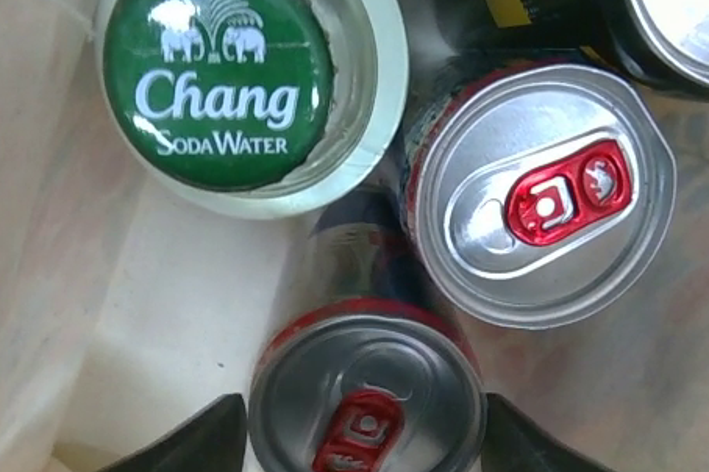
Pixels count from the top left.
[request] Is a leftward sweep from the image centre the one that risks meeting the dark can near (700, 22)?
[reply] no
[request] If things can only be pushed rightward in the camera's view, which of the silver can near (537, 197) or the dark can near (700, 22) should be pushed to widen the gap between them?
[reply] the dark can
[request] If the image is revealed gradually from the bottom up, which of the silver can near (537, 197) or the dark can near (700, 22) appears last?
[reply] the dark can
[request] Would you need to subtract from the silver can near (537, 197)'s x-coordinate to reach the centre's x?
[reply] yes
